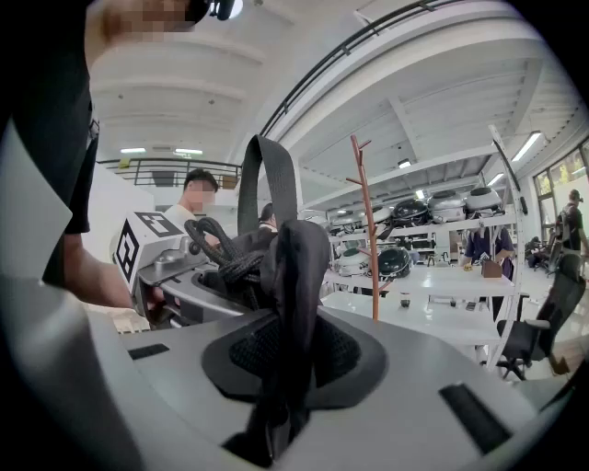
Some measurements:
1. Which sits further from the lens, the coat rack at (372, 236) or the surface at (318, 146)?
The surface at (318, 146).
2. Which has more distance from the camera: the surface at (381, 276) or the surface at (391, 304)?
The surface at (391, 304).
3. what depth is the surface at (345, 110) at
1.12 metres.
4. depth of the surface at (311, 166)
2.75 metres.
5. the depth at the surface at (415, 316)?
1.00 metres.
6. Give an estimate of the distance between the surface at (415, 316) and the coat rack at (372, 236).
1.13 metres.
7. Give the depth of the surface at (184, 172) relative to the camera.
3.14 metres.
